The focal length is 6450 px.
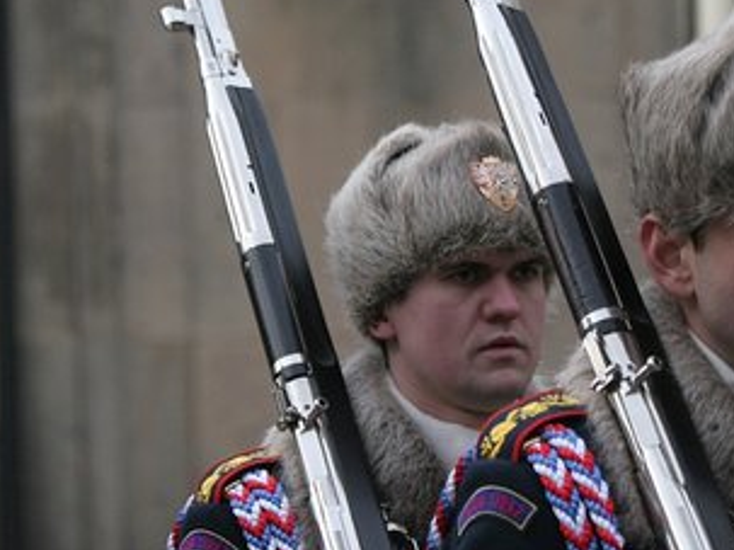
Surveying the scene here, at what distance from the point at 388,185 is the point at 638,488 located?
2103 mm

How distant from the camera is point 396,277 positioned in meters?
7.77

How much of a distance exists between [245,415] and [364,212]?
185 inches

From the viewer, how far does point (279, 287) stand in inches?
283

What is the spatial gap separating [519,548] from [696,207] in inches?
14.2

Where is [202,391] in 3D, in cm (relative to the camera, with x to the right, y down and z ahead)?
(-32, 22, 1243)

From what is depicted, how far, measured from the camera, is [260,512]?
725cm

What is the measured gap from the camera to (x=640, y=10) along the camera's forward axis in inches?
511

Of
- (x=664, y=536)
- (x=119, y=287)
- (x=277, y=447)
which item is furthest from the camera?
(x=119, y=287)

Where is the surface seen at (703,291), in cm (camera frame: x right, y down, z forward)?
(31, 2, 588)

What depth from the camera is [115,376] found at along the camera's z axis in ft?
41.0

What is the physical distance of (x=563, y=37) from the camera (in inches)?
505

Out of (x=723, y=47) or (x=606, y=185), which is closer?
(x=723, y=47)

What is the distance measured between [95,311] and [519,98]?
6312 millimetres

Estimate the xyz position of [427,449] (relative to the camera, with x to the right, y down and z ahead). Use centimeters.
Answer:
(7, 20, 754)

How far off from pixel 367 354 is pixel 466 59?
4.92m

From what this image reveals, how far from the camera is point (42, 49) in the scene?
12.6 meters

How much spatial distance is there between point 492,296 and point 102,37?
15.7 ft

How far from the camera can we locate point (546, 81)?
6.32 meters

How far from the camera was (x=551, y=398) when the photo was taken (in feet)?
19.8

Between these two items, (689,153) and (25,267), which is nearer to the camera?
(689,153)

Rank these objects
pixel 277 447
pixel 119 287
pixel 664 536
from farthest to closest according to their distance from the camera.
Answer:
pixel 119 287 → pixel 277 447 → pixel 664 536

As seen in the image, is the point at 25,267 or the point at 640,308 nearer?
the point at 640,308
